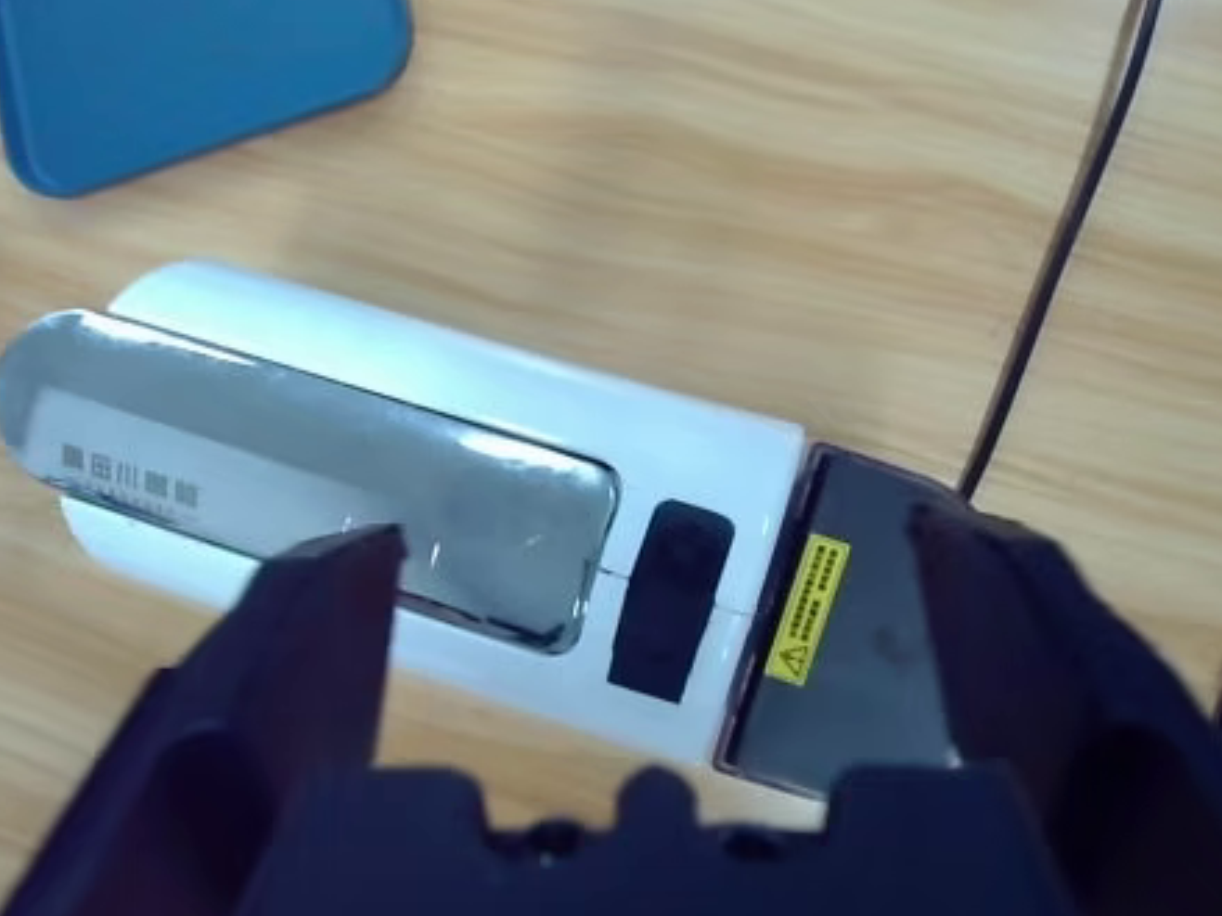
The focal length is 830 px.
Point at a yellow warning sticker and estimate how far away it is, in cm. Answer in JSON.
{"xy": [803, 625], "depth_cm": 24.9}
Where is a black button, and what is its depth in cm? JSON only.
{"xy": [672, 597], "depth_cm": 19.8}
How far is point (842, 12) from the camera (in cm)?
40.6
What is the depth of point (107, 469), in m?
0.216
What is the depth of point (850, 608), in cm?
24.7
